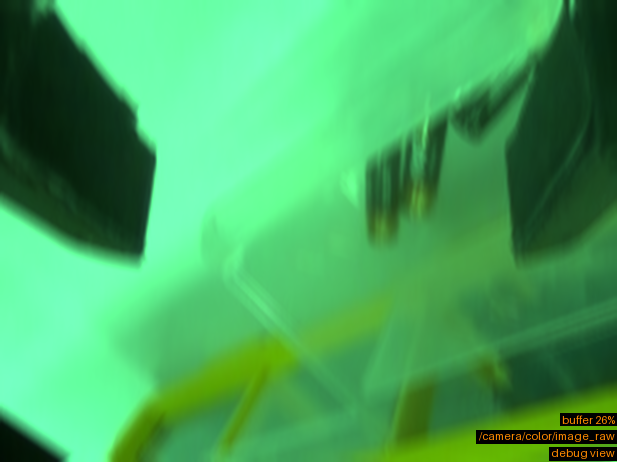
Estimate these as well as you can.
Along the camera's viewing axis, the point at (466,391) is 23.5 cm out.
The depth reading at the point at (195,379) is 36.5 cm.
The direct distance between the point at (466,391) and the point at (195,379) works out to 19.7 cm.
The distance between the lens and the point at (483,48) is 10.7 cm.
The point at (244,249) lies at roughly 16.1 cm from the camera.
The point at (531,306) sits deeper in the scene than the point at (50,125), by 7.3 cm.
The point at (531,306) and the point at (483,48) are 8.3 cm apart.
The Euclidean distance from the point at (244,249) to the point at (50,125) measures 8.4 cm.
